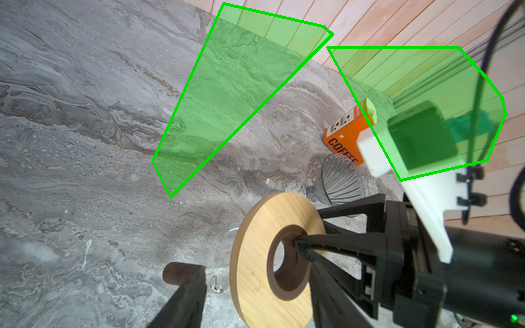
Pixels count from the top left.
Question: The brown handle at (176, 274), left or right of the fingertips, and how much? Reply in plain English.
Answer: Just about 8.5 cm to the left.

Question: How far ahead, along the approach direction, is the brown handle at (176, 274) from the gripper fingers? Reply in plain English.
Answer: Something like 6.9 cm.

